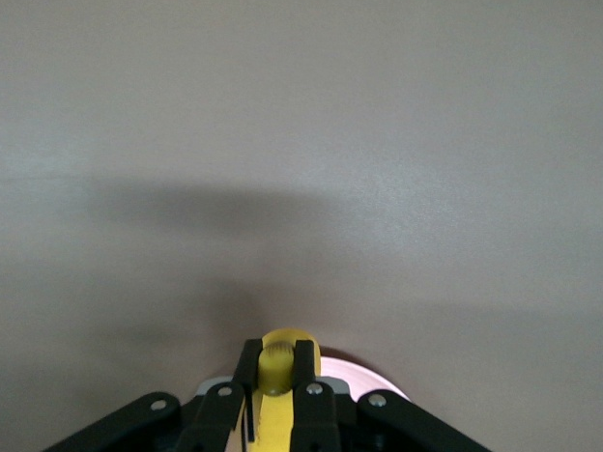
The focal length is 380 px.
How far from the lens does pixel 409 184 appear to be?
280 mm

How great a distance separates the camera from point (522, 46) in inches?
10.82

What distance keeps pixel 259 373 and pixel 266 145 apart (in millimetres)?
175

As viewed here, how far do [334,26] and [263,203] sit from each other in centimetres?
14.1

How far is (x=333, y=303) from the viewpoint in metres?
0.284

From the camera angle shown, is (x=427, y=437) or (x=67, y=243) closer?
(x=427, y=437)

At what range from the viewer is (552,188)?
278 mm

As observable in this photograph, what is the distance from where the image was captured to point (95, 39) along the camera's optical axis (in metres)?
0.279

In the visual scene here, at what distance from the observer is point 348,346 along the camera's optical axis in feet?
0.936

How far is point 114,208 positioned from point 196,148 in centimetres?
7.8

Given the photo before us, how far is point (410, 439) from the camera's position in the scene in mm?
93

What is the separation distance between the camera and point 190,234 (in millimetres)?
284

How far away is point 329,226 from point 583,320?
0.683ft

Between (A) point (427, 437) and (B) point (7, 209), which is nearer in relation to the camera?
(A) point (427, 437)

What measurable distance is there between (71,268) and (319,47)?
0.252 metres

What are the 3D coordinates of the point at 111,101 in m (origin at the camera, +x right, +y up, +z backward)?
(-0.143, 0.093, -0.281)

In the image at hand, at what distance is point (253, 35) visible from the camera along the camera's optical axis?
278mm

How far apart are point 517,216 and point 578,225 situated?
47 mm

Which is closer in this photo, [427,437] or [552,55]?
[427,437]

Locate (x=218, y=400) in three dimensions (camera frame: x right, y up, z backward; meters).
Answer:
(-0.025, -0.054, -0.114)

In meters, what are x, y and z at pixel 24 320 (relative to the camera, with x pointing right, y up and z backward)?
(-0.215, -0.073, -0.288)
